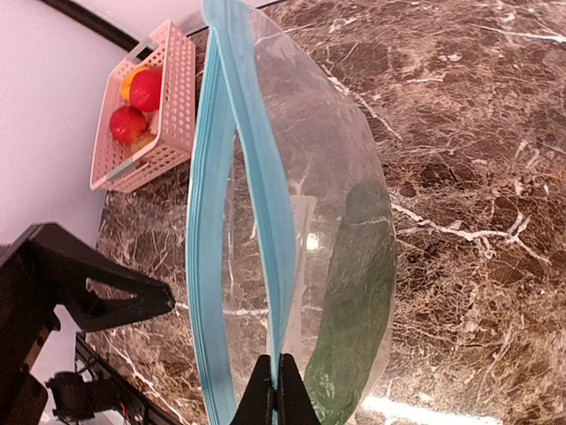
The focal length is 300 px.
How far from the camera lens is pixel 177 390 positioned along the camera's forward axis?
15.12 inches

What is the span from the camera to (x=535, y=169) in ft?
0.70

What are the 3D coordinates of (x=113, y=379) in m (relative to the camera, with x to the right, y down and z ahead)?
(-0.303, 0.312, 0.456)

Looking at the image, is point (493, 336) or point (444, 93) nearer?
point (493, 336)

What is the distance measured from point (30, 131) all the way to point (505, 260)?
2.604ft

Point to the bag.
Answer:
[326,177]

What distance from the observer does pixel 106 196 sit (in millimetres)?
595

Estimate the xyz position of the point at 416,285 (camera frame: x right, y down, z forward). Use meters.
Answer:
(0.133, 0.068, 0.260)

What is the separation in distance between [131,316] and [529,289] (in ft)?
1.02

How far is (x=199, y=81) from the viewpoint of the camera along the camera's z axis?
49.7 centimetres

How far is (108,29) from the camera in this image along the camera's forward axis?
56.7cm

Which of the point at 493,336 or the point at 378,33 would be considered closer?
the point at 493,336

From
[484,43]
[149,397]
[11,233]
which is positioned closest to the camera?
[484,43]

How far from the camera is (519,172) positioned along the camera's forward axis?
224 mm

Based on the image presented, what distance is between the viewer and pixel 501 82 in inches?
9.51

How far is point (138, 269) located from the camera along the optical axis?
1.571 feet

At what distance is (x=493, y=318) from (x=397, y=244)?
12.0 centimetres

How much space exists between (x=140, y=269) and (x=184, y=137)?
0.23 m

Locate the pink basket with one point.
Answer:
(168, 106)
